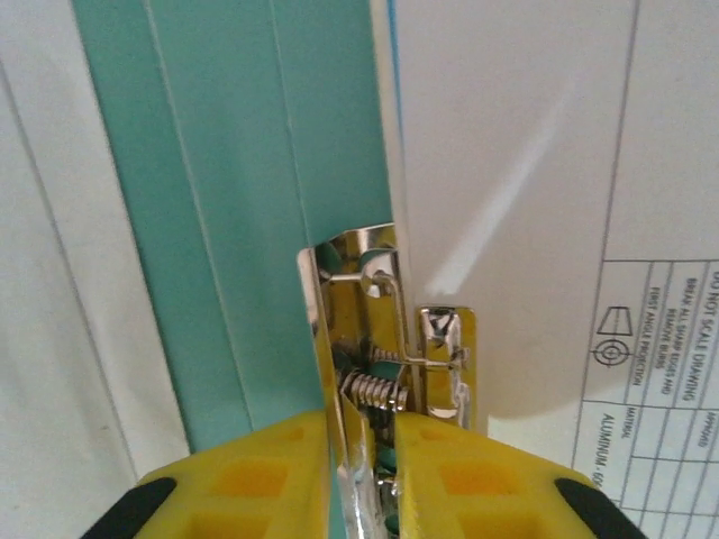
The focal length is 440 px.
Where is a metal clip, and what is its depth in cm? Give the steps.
Position in the image: (375, 378)
Endpoints: (324, 392), (474, 365)
Apparent size = sqrt((474 - 324)**2 + (392 - 365)**2) = 152 px
Actual size ~ 2.8 cm
Distance from the camera = focal length * actual size / apparent size = 440 * 2.8 / 152 = 8.1 cm
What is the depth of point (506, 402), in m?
0.084
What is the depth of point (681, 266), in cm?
6.8
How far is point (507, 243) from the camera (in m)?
0.072
